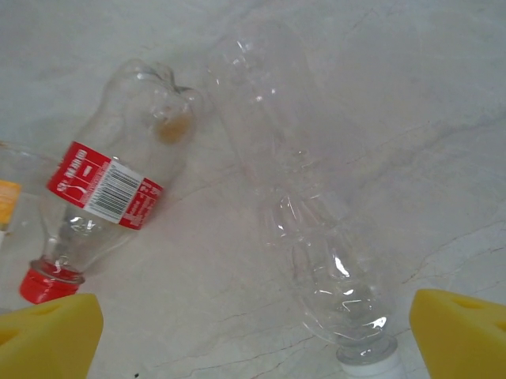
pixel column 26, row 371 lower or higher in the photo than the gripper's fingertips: lower
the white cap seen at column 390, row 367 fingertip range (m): 0.105
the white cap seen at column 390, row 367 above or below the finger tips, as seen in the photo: below
